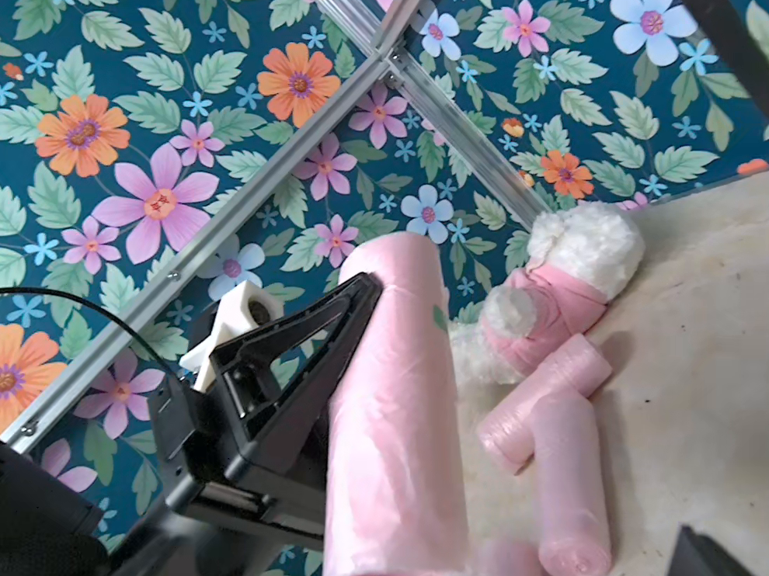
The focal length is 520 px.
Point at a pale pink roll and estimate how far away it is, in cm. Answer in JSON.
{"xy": [395, 487], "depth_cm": 16.5}
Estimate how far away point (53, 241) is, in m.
0.64
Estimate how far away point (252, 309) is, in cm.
25.6
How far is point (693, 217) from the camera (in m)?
0.57
